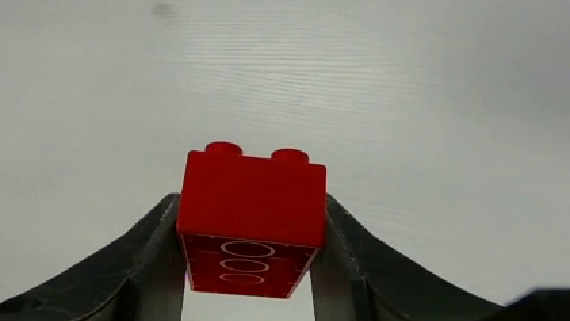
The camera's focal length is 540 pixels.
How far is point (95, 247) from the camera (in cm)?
40.4
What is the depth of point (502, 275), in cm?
29.0
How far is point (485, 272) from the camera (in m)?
0.29
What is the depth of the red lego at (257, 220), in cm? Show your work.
Real size ≈ 3.2 cm
Endpoints: (177, 213), (325, 226)
Size in the image = √((325 − 177)² + (226 − 213)²) = 149 px
Depth = focal length × real size ÷ size in the image = 540 × 3.2 ÷ 149 = 11.6 cm
